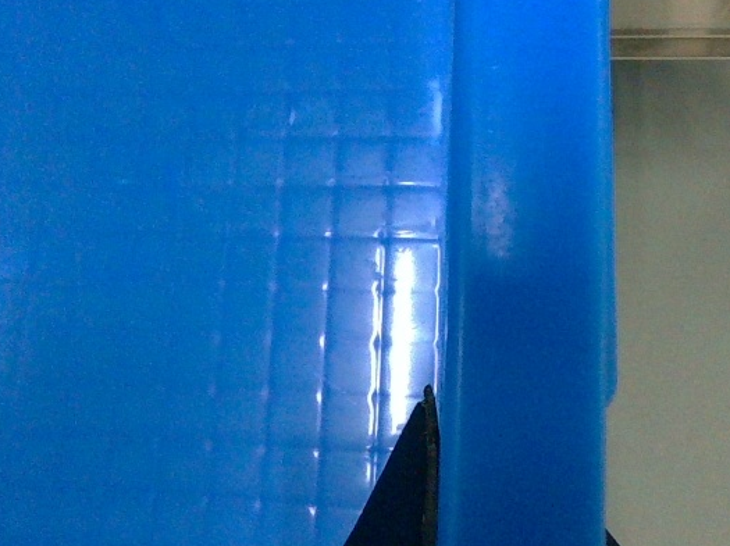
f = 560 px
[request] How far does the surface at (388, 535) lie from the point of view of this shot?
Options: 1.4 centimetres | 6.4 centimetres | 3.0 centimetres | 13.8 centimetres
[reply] 6.4 centimetres
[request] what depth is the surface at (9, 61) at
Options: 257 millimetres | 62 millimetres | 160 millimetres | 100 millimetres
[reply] 257 millimetres
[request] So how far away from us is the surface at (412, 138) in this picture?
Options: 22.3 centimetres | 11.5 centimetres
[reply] 22.3 centimetres
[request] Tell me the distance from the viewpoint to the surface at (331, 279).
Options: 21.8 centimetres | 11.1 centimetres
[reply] 21.8 centimetres
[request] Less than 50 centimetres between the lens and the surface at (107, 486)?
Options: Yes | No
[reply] Yes
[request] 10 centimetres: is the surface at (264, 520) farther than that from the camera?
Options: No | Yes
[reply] Yes
